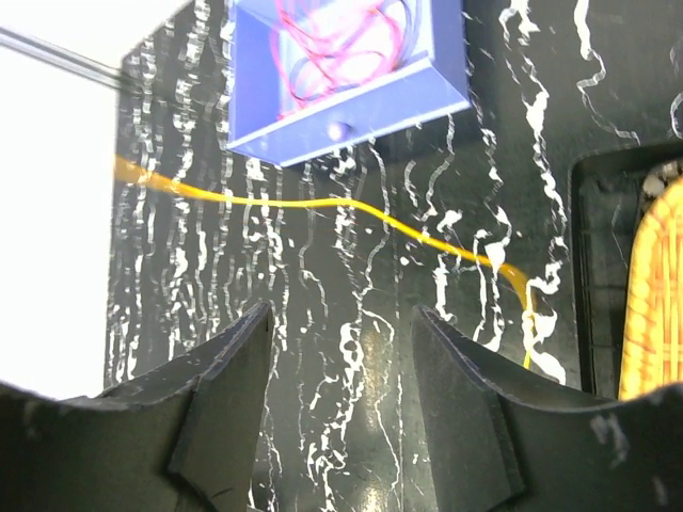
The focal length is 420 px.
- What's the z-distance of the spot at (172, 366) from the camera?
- Close to 9.0 centimeters.
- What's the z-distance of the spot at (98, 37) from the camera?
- Close to 72.5 centimeters.
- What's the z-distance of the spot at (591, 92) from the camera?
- Close to 28.8 centimeters.
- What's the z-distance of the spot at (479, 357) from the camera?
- Close to 9.4 centimeters.
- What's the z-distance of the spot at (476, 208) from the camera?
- Close to 33.2 centimeters.
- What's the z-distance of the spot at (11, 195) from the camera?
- Close to 68.5 centimeters.
